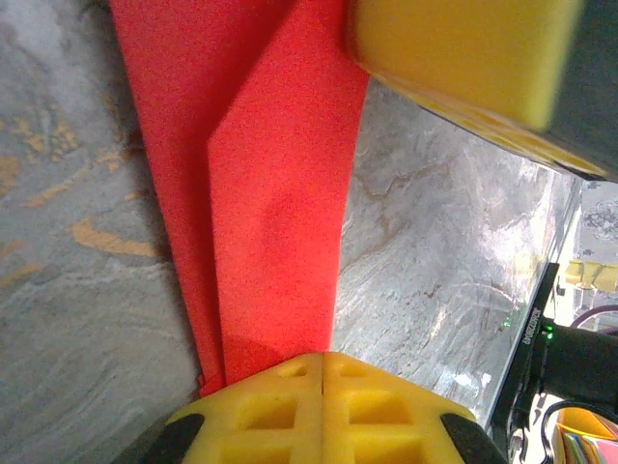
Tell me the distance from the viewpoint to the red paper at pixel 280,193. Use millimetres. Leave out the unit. 78
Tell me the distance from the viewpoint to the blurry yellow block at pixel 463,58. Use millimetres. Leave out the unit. 65
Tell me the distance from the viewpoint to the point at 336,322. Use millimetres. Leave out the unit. 107
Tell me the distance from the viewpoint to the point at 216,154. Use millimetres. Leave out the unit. 66
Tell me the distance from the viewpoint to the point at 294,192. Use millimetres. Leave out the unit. 81
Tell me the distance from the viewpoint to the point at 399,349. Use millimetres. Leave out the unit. 140
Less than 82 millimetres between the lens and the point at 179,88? yes
